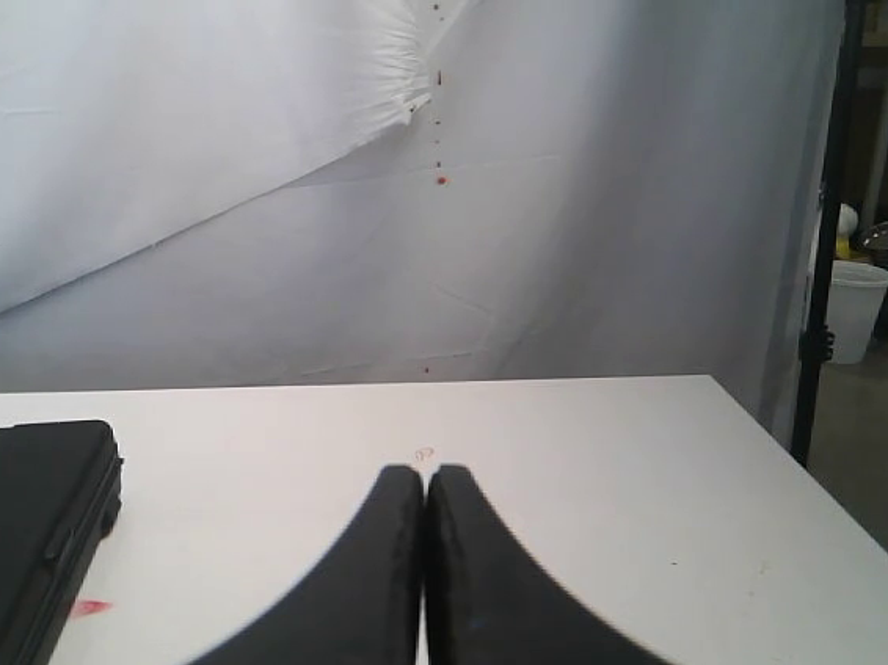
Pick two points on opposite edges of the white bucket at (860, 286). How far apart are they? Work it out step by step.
Real size ≈ 36.1 cm
Opposite edges: (852, 363), (865, 264)
Apparent size = √((865 − 852)² + (363 − 264)²) = 100 px
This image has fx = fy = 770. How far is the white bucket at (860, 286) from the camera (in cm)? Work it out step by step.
Distance from the camera = focal length × real size / apparent size = 770 × 36.1 / 100 = 278.0 cm
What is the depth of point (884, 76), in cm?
334.8
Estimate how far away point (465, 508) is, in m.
0.100
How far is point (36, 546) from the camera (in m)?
0.407
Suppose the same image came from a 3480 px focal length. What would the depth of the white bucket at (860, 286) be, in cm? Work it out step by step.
Distance from the camera = focal length × real size / apparent size = 3480 × 36.1 / 100 = 1256.3 cm
